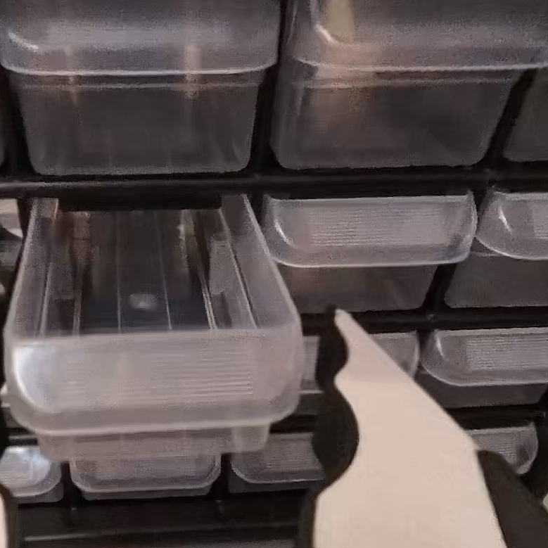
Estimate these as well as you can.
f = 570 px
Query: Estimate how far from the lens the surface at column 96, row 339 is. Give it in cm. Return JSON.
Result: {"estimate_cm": 9.9}
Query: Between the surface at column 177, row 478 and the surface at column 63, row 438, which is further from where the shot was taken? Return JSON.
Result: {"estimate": "surface at column 177, row 478"}
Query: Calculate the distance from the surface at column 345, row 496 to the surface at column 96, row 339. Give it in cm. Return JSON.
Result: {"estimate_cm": 5.1}
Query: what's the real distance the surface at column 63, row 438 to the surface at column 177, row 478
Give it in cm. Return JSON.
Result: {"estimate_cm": 10.4}
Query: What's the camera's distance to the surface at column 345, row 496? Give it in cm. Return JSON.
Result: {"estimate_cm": 8.1}
